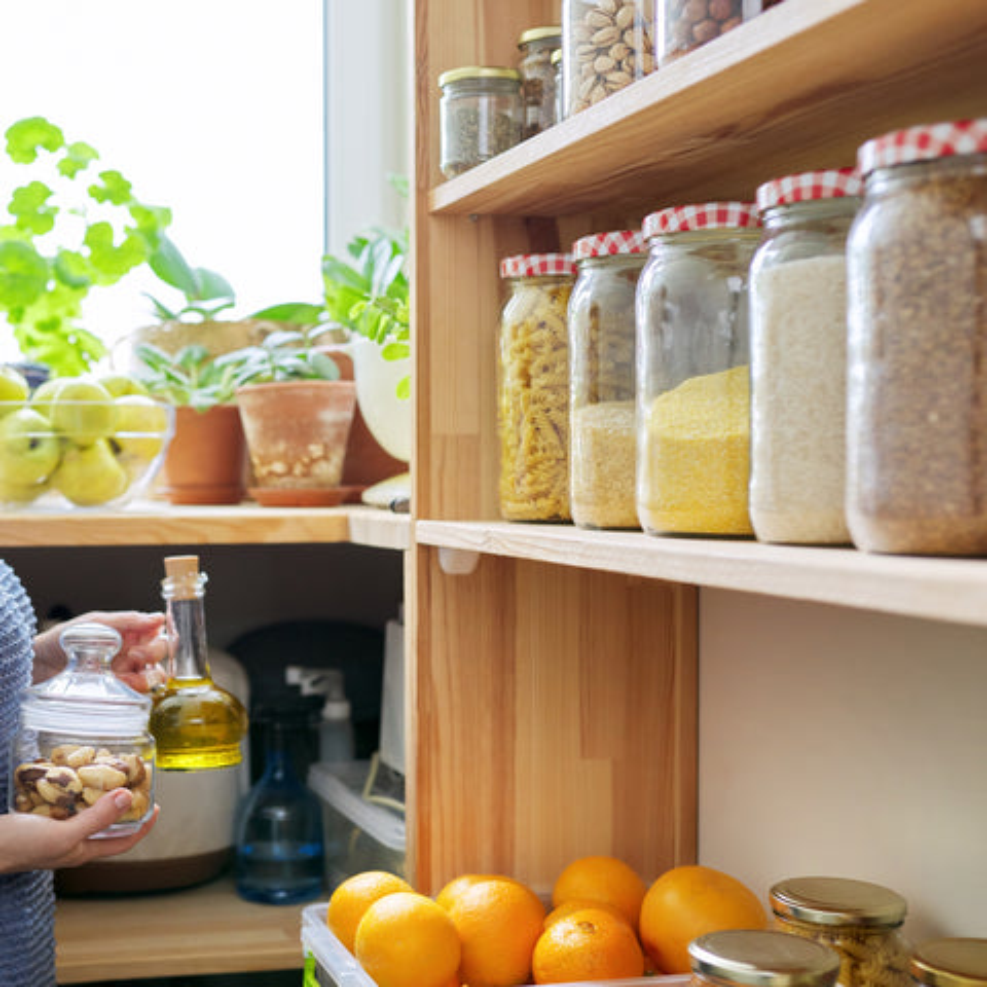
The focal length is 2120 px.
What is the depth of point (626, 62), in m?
1.633
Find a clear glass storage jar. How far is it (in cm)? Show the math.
Position in the image: (800, 358)
Edge pixels: (796, 539), (805, 173)
Span in the image = √((805 − 796)² + (539 − 173)²) = 366 px
True span ≈ 24.2 cm
Depth = focal length × true span ÷ span in the image = 2120 × 24.2 ÷ 366 = 140.2 cm
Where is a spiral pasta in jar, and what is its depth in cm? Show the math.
Position in the image: (535, 387)
Edge pixels: (533, 519), (537, 253)
Span in the image = √((537 − 533)² + (519 − 253)²) = 266 px
True span ≈ 22.2 cm
Depth = focal length × true span ÷ span in the image = 2120 × 22.2 ÷ 266 = 176.9 cm
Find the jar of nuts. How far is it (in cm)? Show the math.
Position in the image: (83, 737)
Edge pixels: (89, 624), (99, 835)
Span in the image = √((99 − 89)² + (835 − 624)²) = 211 px
True span ≈ 17.4 cm
Depth = focal length × true span ÷ span in the image = 2120 × 17.4 ÷ 211 = 174.8 cm
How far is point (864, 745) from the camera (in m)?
1.755
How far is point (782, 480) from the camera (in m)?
1.404
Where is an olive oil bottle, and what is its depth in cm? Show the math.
Position in the image: (190, 683)
Edge pixels: (179, 556), (202, 770)
Span in the image = √((202 − 179)² + (770 − 556)²) = 215 px
True span ≈ 18.3 cm
Depth = focal length × true span ÷ span in the image = 2120 × 18.3 ÷ 215 = 180.4 cm
